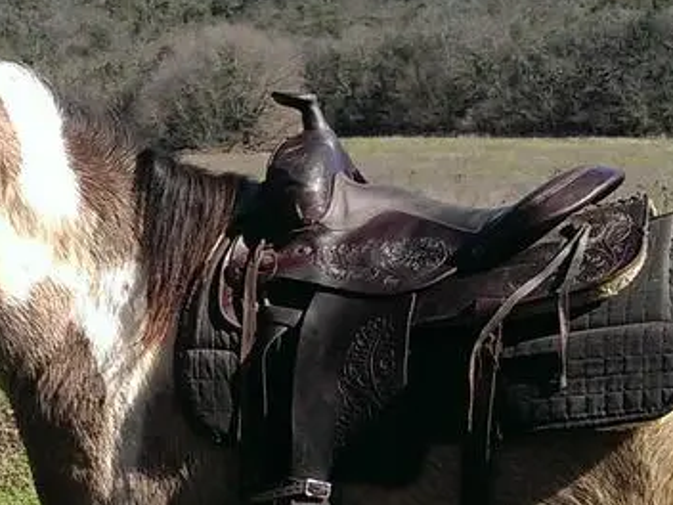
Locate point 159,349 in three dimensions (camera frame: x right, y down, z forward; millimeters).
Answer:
(-412, 229, 2692)

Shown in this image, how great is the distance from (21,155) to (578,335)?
141 centimetres

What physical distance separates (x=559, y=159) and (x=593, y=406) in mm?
22301

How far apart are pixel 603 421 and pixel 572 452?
0.10m

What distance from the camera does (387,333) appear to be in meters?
2.39

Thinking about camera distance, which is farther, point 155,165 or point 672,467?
point 155,165

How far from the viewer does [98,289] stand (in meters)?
2.78

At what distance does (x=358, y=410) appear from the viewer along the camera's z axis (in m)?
2.37

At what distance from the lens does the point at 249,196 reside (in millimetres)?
2856

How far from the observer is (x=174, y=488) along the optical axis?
257 centimetres

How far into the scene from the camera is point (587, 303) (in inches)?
88.9

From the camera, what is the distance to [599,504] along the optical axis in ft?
7.07

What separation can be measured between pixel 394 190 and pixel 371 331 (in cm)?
54

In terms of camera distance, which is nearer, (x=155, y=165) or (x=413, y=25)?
(x=155, y=165)

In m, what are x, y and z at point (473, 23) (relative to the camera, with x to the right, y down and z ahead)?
(5.59, -9.28, 45.67)

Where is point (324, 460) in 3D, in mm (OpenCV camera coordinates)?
(-25, 440, 2367)

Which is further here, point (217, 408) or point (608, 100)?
point (608, 100)

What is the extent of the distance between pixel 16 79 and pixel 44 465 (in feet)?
3.16

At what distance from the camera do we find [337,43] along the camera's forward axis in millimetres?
45662

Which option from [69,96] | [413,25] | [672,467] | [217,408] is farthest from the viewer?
[413,25]

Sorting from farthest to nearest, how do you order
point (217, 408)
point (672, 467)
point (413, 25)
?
point (413, 25), point (217, 408), point (672, 467)

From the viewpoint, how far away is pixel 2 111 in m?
2.82

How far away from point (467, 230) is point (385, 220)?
21 centimetres
